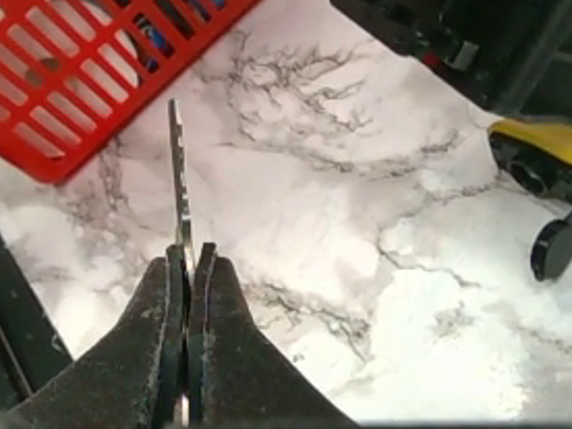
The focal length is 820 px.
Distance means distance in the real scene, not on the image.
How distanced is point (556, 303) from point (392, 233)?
0.276 ft

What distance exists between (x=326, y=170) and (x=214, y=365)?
33.2cm

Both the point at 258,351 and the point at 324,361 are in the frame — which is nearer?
the point at 258,351

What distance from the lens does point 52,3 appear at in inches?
18.41

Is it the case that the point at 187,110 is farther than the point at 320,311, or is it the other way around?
the point at 187,110

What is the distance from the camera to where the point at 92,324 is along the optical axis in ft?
1.459

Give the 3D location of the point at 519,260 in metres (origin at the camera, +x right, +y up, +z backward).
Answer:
(0.093, -0.018, -0.336)

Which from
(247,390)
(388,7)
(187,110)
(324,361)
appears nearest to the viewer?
(247,390)

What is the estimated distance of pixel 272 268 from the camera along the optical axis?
0.402 metres

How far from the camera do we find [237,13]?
54.0 centimetres

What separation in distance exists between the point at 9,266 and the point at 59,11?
16.9 cm

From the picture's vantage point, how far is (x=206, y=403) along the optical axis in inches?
3.25

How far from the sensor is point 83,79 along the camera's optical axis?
50.0 centimetres

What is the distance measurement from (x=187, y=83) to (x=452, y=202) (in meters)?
0.232

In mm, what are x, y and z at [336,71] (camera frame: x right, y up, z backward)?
(28, 82, -464)

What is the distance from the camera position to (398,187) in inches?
15.40

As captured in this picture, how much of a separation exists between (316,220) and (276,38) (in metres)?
0.159

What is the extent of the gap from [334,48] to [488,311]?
0.208 meters

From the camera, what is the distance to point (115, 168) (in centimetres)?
52.2

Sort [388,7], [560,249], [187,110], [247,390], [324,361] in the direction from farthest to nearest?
[187,110]
[324,361]
[560,249]
[388,7]
[247,390]

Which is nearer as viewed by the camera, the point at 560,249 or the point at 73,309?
the point at 560,249

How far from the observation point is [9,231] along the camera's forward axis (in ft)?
1.782

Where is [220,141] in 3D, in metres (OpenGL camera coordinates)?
(-0.039, 0.043, -0.481)
